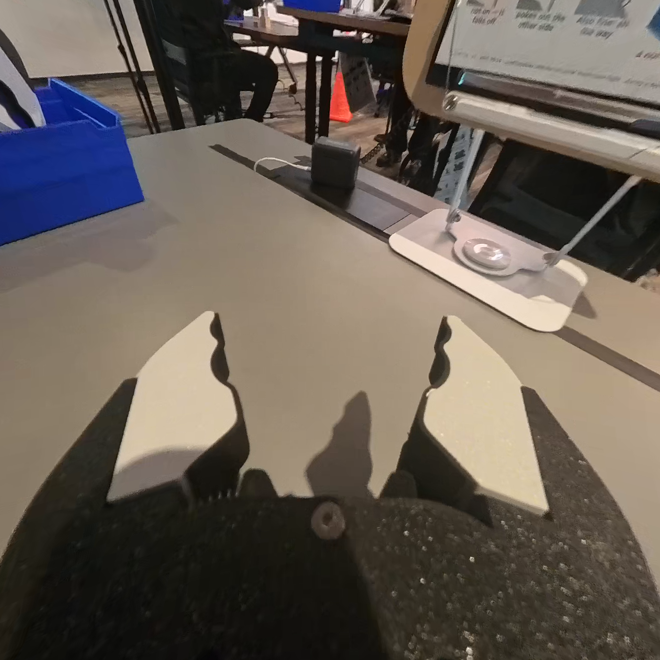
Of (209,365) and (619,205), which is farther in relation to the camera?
(619,205)

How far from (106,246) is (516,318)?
18.93 inches

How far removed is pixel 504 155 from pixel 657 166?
830 millimetres

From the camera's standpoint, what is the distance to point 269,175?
1.605 feet

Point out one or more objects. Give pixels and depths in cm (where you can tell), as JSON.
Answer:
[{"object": "bin", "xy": [64, 178], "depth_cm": 31.7}, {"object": "white cable", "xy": [283, 162]}, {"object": "instruction board", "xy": [536, 53], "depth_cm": 22.4}, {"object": "grey table", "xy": [285, 278], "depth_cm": 32.1}, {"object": "seated person", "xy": [228, 61], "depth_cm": 175.8}, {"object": "orange cone", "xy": [340, 96]}]

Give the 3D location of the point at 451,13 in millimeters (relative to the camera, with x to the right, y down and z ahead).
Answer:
(107, -279, 244)

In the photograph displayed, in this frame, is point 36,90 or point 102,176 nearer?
point 102,176

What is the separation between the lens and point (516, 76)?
23.6cm

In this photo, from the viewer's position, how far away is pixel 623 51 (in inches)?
7.77

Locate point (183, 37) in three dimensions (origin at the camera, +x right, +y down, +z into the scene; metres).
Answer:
(-0.841, -1.675, 1.588)

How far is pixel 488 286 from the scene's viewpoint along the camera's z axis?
0.334 meters

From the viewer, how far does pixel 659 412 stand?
24.7cm

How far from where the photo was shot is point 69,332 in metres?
0.252

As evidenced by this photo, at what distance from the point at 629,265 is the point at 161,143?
1160mm

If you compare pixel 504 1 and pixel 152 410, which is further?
pixel 504 1

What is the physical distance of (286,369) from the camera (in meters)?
0.246

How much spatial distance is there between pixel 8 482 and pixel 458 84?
0.473 m

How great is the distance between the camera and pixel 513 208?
35.23 inches
